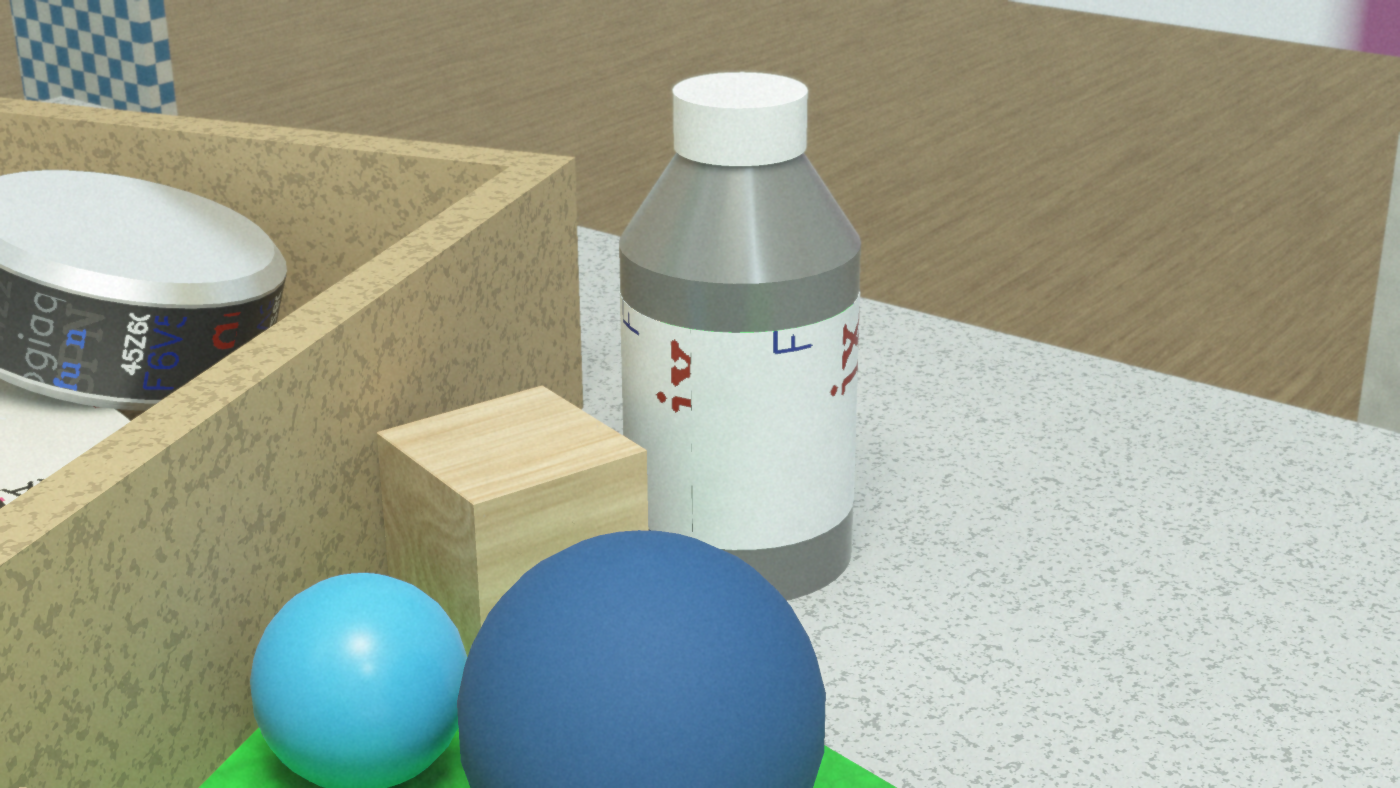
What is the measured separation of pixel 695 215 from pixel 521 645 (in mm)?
130

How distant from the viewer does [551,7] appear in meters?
5.192

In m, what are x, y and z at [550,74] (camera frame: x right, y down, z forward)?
(-0.352, -0.753, 4.553)

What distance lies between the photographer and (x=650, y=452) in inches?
17.63

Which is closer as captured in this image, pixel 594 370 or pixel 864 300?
pixel 594 370

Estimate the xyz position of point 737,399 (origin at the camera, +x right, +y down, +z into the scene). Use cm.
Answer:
(0.8, 0.1, 43.2)

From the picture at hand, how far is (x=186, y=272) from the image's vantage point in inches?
18.98

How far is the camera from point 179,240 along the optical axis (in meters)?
0.501

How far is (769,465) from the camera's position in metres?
0.439

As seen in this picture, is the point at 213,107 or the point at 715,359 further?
the point at 213,107

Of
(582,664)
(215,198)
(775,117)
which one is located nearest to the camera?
(582,664)

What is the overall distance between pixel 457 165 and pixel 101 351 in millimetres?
109

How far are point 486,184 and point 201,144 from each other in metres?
0.099

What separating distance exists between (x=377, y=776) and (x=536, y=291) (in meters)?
0.176

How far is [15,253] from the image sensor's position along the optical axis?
18.39 inches

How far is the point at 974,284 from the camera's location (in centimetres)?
327.4

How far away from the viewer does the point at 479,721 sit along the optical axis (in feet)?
1.087
